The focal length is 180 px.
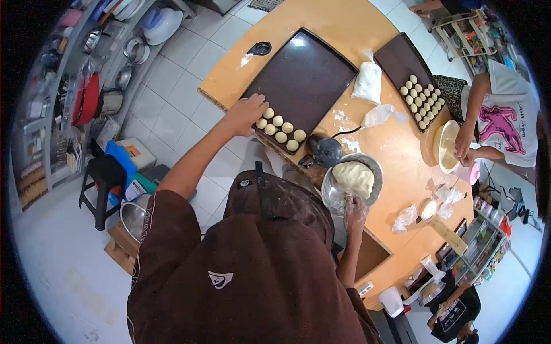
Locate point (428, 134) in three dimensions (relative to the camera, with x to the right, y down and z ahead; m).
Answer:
(0.655, -0.194, 0.553)

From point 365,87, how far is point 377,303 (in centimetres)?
142.4

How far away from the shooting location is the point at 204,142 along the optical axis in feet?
1.22

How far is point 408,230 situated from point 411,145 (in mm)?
463

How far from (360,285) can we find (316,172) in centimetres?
79.1

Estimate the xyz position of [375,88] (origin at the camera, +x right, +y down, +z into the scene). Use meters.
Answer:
(0.311, -0.294, 0.458)

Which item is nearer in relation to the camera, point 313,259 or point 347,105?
point 313,259

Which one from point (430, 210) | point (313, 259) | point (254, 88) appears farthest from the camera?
point (430, 210)

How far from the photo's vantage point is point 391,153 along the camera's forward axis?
1.877 ft

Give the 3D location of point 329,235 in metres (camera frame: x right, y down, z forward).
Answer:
(0.138, 0.160, 0.460)

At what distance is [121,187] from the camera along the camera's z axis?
3.035 feet

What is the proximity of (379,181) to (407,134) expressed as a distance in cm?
24.8

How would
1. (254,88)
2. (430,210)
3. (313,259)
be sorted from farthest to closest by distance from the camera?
(430,210), (254,88), (313,259)

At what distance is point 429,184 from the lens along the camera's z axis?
0.62 meters

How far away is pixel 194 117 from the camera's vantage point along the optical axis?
117.1 cm

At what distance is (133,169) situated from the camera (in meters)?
0.92

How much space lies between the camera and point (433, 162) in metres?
0.59

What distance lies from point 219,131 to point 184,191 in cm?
16.8

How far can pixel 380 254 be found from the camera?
2.683ft

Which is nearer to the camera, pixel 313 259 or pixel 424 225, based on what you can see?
pixel 313 259

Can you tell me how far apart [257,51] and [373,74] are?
388 mm

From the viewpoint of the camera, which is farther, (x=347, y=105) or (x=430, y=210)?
(x=430, y=210)

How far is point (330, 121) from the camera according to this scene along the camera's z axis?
1.737 ft
